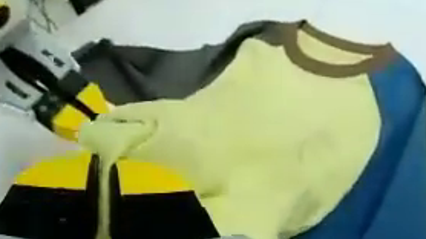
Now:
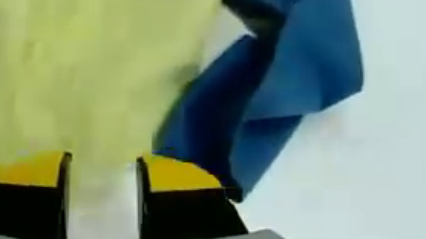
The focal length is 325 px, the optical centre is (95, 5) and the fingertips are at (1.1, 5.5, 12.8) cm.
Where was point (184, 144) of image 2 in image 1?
out of view
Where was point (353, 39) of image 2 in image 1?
out of view
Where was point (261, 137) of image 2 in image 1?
out of view
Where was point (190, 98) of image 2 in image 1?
out of view
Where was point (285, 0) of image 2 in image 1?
[353, 237]
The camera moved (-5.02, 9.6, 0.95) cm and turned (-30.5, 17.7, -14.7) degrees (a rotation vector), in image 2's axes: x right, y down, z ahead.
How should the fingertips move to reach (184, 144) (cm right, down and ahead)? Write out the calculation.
In image 1: out of view, so can't triangulate
Depth by eye ≈ 14.6 cm
Right of the camera ≈ 4.4 cm
Down from the camera ≈ 6.9 cm
From the fingertips = (right, down, depth) - fingertips = (4.4, 6.9, 14.6) - (1.1, 5.5, 12.8) = (3.3, 1.4, 1.8) cm
Would closing now pinch that exact spot? no
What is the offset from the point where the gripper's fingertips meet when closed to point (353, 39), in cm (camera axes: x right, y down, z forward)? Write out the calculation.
In image 1: out of view, so can't triangulate
Depth by eye ≈ 15.7 cm
Right of the camera ≈ 16.2 cm
Down from the camera ≈ 2.1 cm
From the fingertips = (right, down, depth) - fingertips = (16.2, 2.1, 15.7) - (1.1, 5.5, 12.8) = (15.1, -3.4, 2.9) cm
Would closing now pinch that exact spot? no
